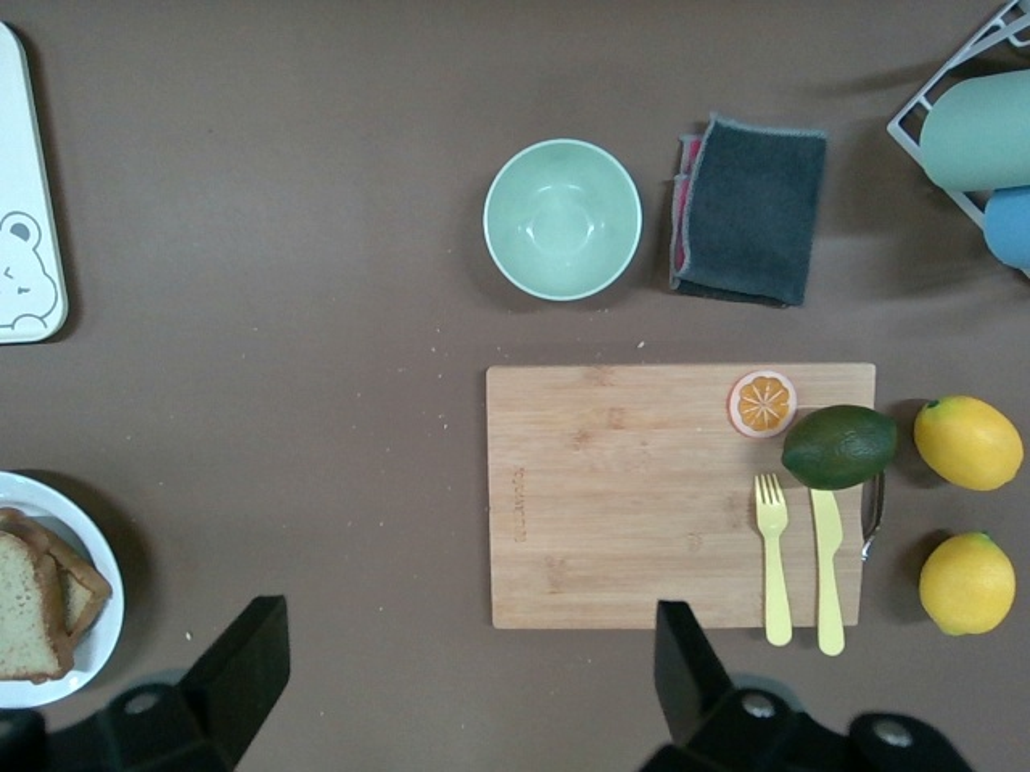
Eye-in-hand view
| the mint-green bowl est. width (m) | 0.120 |
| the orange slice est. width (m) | 0.056 |
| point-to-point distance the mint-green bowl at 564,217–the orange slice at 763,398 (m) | 0.224 |
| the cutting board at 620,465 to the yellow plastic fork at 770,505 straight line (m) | 0.131 |
